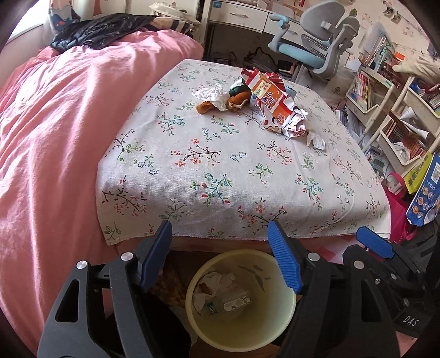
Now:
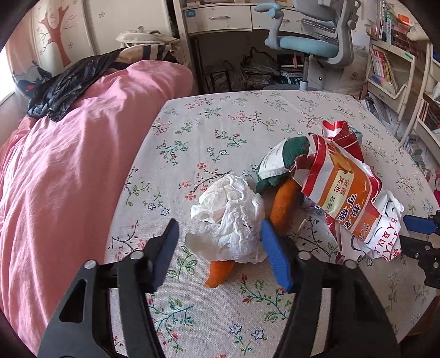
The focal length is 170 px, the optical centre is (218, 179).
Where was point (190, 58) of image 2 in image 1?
[204, 40]
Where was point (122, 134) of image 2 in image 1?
[157, 64]
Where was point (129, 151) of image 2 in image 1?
[160, 72]
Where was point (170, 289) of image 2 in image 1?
[176, 113]
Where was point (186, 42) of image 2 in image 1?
[205, 26]
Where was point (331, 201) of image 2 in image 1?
[258, 91]
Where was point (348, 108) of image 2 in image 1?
[306, 94]
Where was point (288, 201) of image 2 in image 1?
[241, 97]
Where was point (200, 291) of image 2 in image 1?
[192, 115]
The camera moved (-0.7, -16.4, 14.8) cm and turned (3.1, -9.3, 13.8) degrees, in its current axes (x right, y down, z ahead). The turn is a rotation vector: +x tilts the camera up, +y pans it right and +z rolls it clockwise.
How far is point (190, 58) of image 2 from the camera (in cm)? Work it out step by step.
In image 1: (204, 40)
Lens distortion: too large to triangulate
Depth by eye ≈ 87.2 cm
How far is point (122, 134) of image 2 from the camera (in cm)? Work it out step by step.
In image 1: (157, 64)
Lens distortion: too large to triangulate
Depth by eye ≈ 23.2 cm
